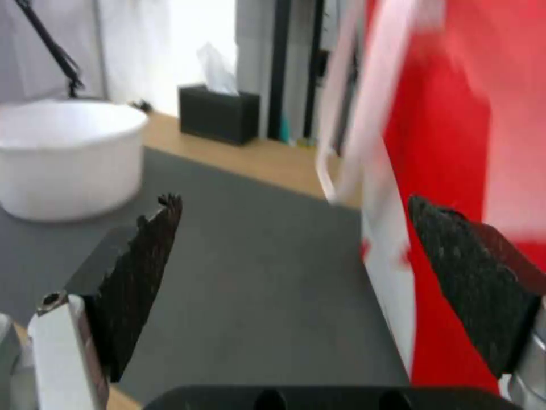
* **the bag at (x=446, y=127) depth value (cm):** 16.0
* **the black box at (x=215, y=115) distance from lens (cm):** 75.6
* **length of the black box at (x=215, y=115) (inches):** 8.9
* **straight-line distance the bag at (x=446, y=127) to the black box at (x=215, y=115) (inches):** 26.3
